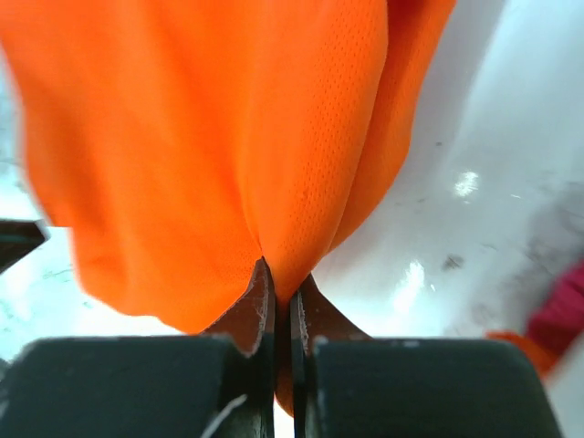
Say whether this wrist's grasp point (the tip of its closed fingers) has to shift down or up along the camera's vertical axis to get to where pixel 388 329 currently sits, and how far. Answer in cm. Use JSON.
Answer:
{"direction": "down", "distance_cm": 4.3}

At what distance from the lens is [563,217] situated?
0.521 feet

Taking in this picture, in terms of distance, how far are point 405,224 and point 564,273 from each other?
7.5cm

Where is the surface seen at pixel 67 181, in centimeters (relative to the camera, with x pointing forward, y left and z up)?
(22.3, 14.0, 2.4)

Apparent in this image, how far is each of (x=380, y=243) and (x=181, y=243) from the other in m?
0.112

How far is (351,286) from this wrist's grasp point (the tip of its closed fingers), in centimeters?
7.1

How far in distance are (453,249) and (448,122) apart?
0.063 meters

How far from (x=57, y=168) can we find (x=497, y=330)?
0.894 feet

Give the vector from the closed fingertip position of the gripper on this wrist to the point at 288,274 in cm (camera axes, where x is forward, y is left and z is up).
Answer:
(-3.2, -0.1, 0.3)

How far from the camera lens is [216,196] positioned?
7.69 inches

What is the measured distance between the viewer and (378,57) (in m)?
0.110

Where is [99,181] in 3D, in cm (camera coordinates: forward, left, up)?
(22.0, 11.8, 2.4)

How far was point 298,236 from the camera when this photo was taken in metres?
0.116

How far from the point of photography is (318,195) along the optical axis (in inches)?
4.49

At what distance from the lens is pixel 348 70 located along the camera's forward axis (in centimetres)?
10.8

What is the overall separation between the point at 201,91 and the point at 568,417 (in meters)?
0.204

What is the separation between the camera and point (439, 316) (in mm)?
194

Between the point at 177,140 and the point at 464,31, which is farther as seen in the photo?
the point at 177,140

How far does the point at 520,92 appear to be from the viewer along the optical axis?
0.150 metres

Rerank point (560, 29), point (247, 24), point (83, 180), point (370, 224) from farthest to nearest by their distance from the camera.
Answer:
point (83, 180) > point (370, 224) > point (247, 24) > point (560, 29)

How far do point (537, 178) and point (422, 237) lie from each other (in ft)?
0.186

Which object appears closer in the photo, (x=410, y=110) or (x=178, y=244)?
(x=410, y=110)

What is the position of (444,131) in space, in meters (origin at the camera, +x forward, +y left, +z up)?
(0.164, -0.072, 0.041)

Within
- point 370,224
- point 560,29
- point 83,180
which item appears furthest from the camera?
point 83,180

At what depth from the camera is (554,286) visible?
169mm

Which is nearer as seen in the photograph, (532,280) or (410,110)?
(410,110)

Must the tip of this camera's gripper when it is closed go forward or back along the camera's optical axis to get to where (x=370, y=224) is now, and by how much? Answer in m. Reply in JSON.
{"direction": "forward", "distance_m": 0.041}
